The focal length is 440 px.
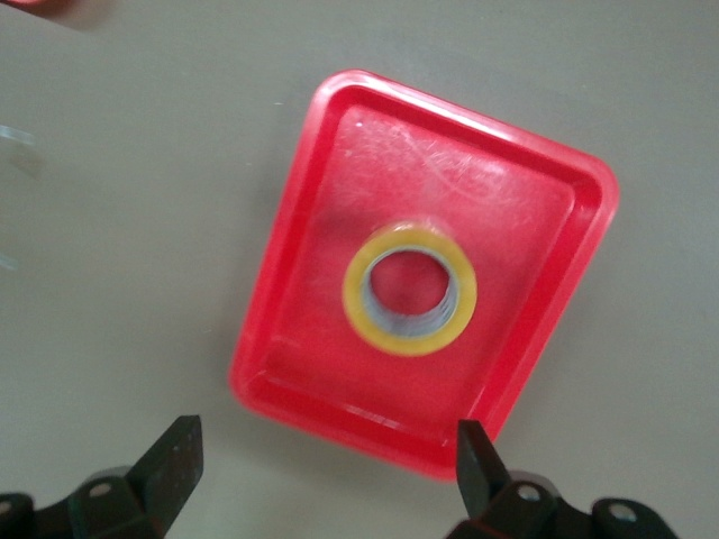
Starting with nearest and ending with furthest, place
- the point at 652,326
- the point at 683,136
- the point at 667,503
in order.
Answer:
1. the point at 683,136
2. the point at 652,326
3. the point at 667,503

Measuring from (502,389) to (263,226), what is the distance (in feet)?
0.90

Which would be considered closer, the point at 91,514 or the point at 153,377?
the point at 91,514

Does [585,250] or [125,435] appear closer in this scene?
[585,250]

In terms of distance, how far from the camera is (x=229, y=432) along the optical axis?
1.574ft

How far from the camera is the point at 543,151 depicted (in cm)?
34.5

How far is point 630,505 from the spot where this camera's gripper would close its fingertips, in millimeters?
98

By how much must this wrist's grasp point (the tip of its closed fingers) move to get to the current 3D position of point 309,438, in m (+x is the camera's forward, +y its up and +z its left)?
(0.308, -0.122, 0.047)

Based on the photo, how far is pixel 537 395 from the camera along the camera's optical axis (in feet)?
1.42

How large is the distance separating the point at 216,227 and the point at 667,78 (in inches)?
16.17

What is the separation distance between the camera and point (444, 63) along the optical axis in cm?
36.2

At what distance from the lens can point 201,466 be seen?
150 mm

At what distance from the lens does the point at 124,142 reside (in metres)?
0.41

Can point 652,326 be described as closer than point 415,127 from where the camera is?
No

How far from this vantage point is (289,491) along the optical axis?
49.3 centimetres

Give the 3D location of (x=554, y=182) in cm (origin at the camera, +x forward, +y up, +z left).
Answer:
(37.5, 7.7, -16.6)

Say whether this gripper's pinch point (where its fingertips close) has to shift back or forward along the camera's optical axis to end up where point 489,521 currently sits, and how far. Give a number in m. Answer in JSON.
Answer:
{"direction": "back", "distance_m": 0.070}

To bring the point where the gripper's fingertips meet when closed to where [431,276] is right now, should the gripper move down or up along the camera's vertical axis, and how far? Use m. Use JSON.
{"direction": "up", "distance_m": 0.055}

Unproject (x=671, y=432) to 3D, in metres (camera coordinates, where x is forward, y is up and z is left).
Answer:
(0.428, -0.161, -0.307)

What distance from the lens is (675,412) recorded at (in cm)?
42.2

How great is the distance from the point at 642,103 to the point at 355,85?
23.6 cm

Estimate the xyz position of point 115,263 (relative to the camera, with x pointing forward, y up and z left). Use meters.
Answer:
(0.439, 0.008, 0.252)

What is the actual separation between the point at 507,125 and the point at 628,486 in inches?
15.41

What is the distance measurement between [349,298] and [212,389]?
20.4 cm

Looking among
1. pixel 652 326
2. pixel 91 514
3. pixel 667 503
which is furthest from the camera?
pixel 667 503

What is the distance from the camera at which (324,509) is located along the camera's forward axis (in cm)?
49.4

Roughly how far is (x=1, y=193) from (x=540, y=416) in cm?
58.6
